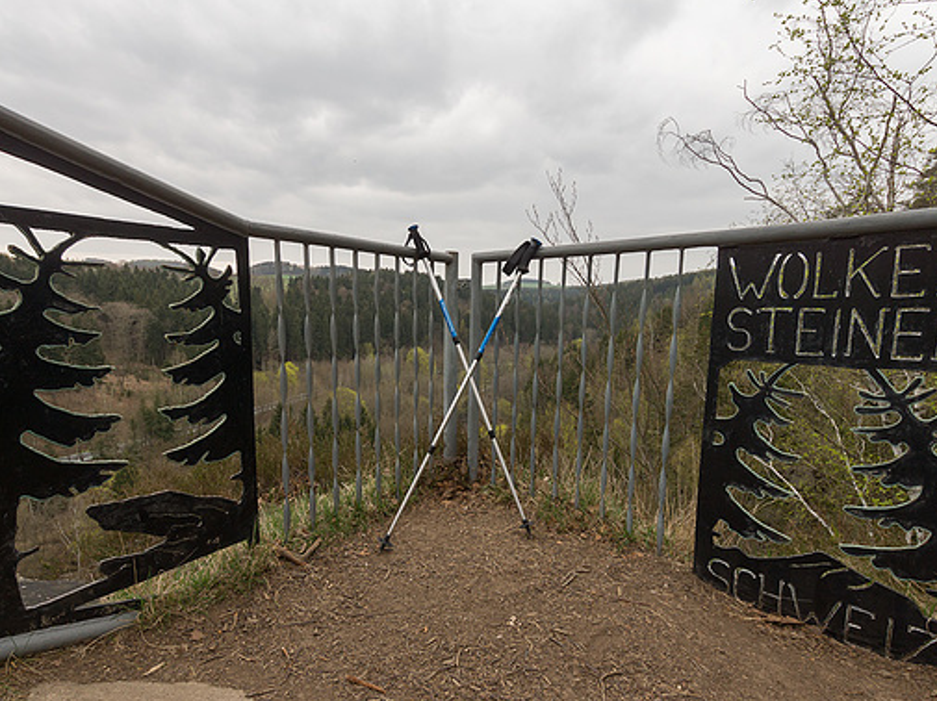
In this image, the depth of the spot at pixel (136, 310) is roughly 143.1cm.
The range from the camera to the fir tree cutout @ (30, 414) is 113.1cm.
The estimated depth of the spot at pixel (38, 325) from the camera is 113.8cm.
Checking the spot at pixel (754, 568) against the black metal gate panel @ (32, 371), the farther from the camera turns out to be the spot at pixel (754, 568).
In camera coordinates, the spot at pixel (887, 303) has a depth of 119.0cm.
